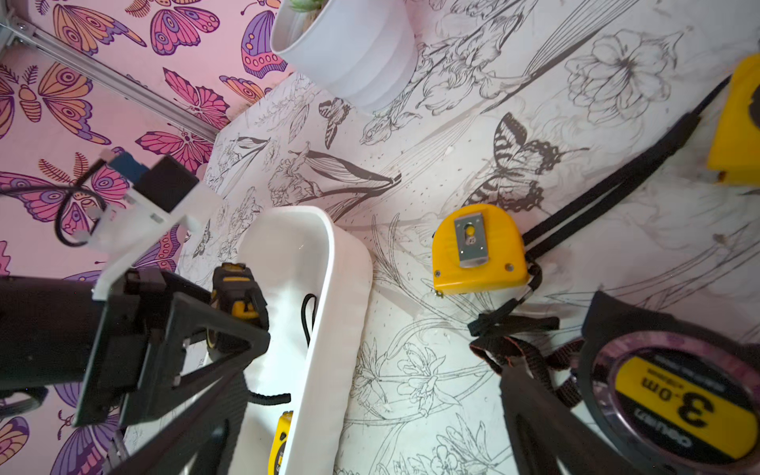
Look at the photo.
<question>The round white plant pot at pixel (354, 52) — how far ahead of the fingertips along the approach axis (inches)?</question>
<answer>8.6 inches</answer>
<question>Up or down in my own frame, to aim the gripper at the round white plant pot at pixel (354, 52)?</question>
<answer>up</answer>
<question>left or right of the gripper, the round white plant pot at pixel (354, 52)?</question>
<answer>left</answer>
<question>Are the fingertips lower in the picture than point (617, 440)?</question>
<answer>nope</answer>
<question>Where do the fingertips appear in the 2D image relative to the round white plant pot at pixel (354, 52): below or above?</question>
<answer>below</answer>
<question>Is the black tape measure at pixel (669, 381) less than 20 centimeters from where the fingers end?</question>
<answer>yep</answer>
